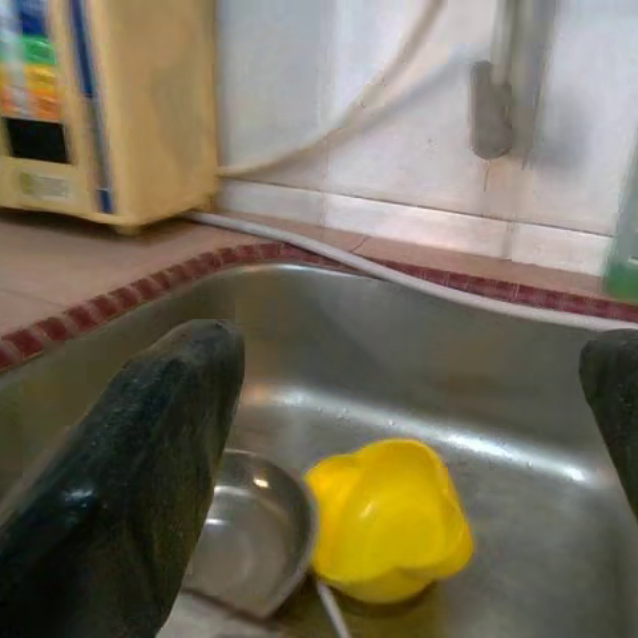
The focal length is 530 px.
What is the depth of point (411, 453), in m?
0.389
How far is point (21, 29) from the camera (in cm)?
40.1
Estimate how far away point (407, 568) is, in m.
0.323
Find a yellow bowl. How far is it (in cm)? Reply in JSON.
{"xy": [388, 516], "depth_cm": 37.2}
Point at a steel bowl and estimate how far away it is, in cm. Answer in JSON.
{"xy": [251, 531], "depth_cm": 38.7}
